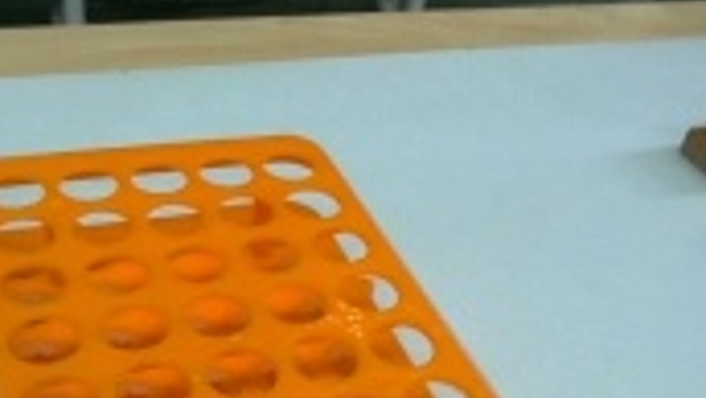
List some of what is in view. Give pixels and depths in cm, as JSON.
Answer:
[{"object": "orange rack", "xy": [199, 359], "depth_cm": 22.4}]

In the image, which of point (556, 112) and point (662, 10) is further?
point (662, 10)

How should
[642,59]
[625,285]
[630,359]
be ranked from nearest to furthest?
[630,359], [625,285], [642,59]

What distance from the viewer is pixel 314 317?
0.244 metres

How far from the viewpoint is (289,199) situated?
0.293 meters

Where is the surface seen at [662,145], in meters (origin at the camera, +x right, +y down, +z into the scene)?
(0.159, -0.027, 0.466)

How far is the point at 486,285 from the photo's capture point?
13.66 inches

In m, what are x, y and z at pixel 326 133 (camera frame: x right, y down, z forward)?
(-0.013, -0.031, 0.424)

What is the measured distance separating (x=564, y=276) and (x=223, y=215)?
14.9 cm

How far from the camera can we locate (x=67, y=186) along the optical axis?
285mm

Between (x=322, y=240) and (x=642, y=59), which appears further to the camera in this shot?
(x=642, y=59)

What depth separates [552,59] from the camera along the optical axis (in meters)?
0.534

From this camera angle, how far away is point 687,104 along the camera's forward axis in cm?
51.1

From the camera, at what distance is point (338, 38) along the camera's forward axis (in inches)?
22.22

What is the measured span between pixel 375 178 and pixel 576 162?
0.106 meters

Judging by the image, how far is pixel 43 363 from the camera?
217mm

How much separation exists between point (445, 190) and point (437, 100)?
3.36 inches

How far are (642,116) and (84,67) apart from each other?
304mm
